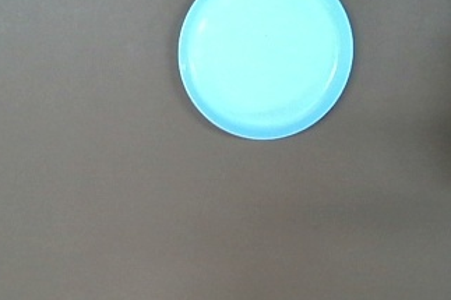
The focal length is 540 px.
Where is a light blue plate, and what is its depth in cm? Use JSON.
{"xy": [264, 36], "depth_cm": 58.5}
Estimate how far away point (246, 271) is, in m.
0.654
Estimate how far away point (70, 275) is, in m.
0.670
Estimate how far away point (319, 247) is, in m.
0.641
